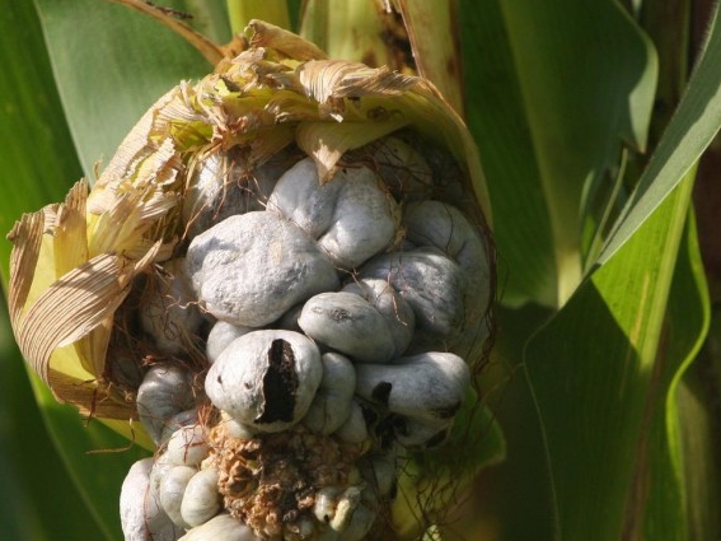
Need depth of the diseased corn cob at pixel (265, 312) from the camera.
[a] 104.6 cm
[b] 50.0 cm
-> b
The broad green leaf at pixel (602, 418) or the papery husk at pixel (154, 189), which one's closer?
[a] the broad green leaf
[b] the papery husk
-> b
